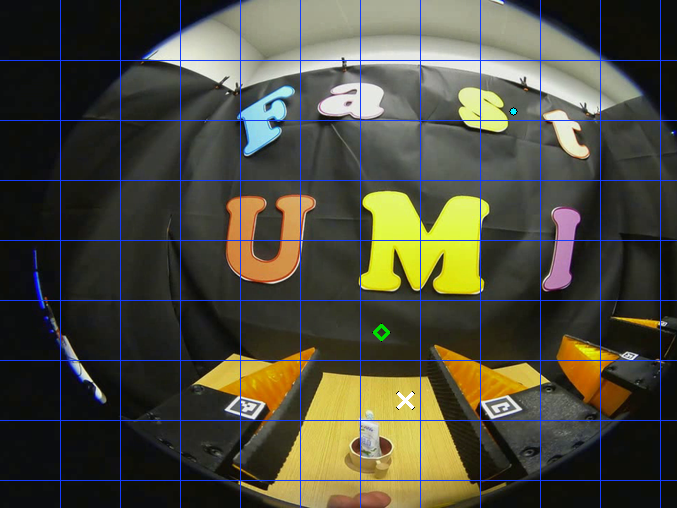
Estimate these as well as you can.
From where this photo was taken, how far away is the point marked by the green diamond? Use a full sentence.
In camera coordinates, the point marked by the green diamond has a depth of 23.2 in.
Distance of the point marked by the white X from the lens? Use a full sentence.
Looking through the camera, the point marked by the white X is about 18.7 in away.
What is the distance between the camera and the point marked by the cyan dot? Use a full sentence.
The range from the camera to the point marked by the cyan dot is 18.3 in.
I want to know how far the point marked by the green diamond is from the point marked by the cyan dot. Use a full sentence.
distance from the point marked by the green diamond to the point marked by the cyan dot is roughly 39.1 in
